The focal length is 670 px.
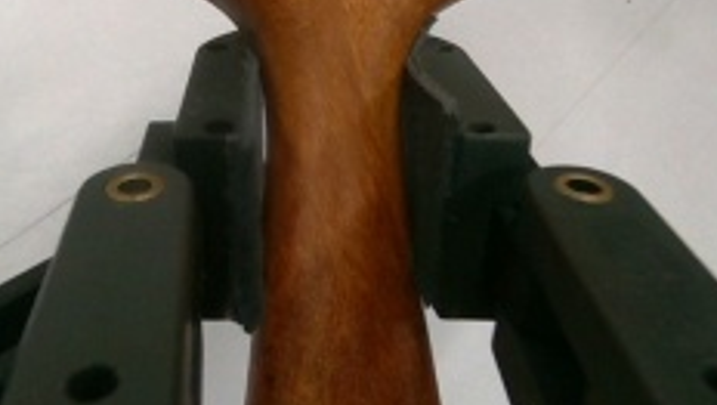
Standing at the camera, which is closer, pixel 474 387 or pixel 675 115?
pixel 474 387

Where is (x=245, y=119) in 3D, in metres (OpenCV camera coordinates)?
(-0.014, -0.010, 0.081)

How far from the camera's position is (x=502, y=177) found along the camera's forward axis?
0.08m

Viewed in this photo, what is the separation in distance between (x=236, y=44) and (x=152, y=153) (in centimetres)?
2.4

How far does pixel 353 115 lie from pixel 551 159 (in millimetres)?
185

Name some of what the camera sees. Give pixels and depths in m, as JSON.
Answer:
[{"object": "hairbrush handle", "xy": [338, 214], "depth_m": 0.085}]

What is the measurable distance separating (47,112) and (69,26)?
3.8cm

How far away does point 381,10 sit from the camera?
89 millimetres

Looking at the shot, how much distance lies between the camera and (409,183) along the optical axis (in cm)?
9.0

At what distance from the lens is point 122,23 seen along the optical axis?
9.30 inches

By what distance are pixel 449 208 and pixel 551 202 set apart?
0.01 m

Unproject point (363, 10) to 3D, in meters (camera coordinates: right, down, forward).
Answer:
(0.000, -0.025, 0.088)

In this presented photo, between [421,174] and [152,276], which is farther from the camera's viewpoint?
[421,174]

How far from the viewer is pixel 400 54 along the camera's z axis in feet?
0.30

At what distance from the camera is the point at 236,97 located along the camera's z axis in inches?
3.34

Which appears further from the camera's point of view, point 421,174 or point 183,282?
point 421,174

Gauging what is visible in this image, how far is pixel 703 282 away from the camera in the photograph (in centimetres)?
6.4

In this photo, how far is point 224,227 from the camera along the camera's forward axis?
7.8 cm
